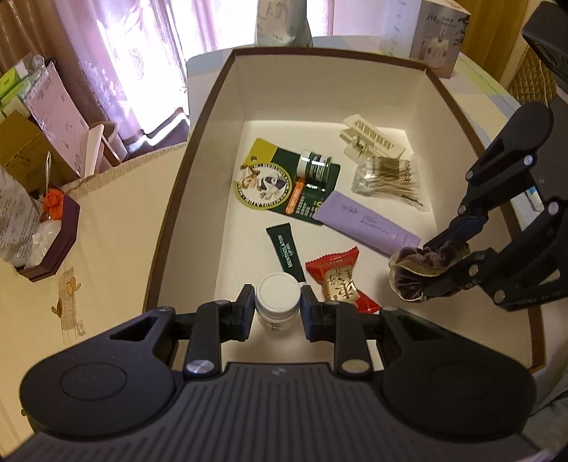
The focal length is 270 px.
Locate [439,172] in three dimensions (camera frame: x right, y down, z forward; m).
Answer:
(0.187, -0.063, 0.263)

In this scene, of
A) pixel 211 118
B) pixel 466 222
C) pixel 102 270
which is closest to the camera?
pixel 466 222

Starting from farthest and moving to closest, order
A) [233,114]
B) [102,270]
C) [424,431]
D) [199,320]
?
[102,270] > [233,114] > [199,320] > [424,431]

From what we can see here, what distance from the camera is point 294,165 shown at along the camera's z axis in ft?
1.04

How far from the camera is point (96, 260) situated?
1.864 ft

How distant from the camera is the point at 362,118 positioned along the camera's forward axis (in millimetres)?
324

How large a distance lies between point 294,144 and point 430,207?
0.19m

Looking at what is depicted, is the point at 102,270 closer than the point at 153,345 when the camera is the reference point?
No

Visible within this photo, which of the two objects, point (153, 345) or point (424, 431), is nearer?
point (424, 431)

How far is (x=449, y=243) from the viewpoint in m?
0.15

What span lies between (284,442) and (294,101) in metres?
0.36

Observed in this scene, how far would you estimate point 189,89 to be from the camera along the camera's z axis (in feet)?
1.38

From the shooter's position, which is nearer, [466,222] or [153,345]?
[153,345]

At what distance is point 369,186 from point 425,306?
0.14 meters

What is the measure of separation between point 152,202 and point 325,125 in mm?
491

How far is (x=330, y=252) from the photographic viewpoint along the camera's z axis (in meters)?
0.26

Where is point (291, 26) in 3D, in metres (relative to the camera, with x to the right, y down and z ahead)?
(0.017, -0.267, 0.280)

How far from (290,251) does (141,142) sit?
1.58 metres

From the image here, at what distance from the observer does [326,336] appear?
10.3 centimetres

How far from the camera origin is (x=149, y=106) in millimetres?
1321

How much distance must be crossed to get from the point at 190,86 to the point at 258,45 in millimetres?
155

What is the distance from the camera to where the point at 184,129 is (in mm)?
1457

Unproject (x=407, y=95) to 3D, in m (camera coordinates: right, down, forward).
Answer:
(0.172, -0.177, 0.295)
